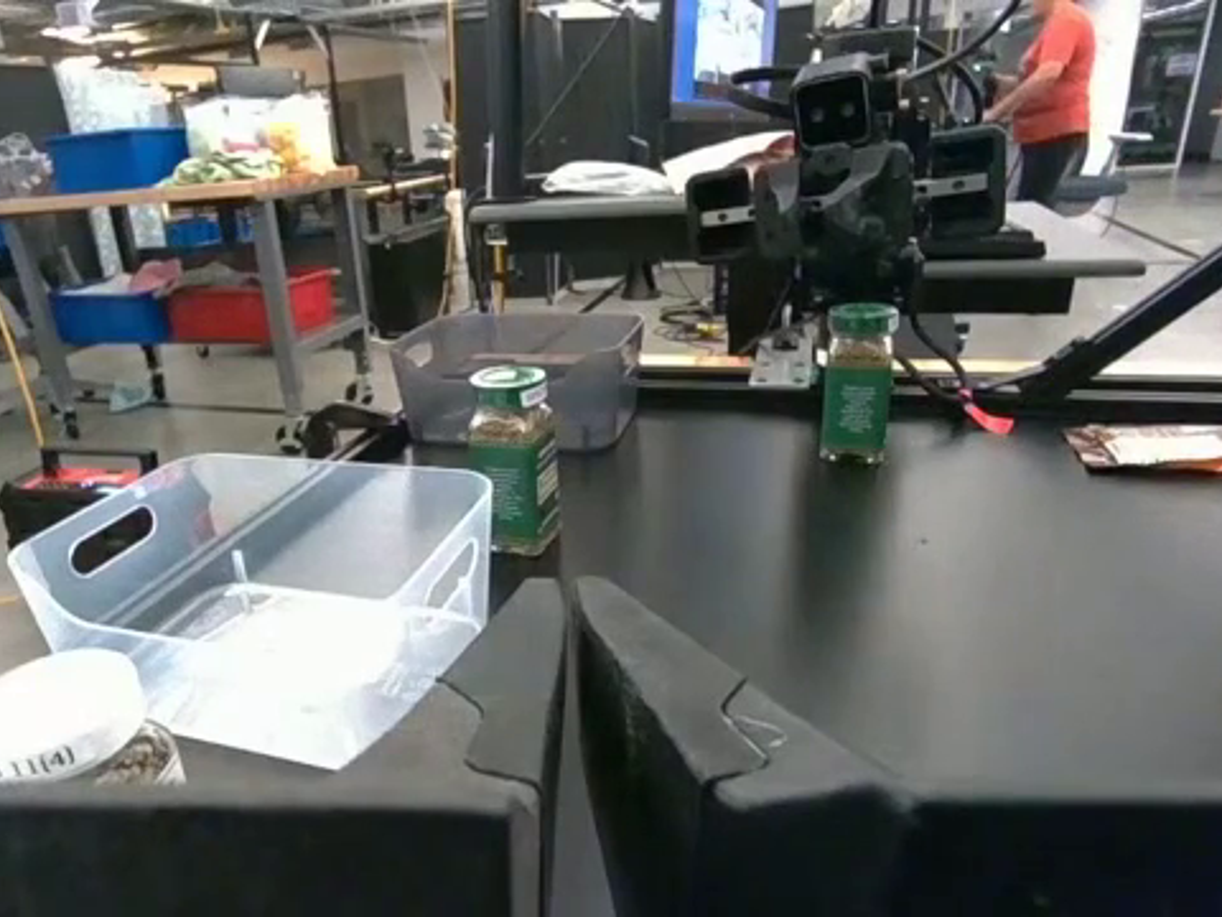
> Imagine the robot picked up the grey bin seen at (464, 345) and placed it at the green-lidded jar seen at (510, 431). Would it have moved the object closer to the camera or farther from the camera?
Closer
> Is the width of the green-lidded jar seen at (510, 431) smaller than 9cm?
Yes
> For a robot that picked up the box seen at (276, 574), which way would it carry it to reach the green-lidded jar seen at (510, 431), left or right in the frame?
Right
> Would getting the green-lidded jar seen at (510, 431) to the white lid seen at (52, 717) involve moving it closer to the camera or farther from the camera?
Closer
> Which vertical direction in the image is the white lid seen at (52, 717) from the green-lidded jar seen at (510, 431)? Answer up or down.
Down
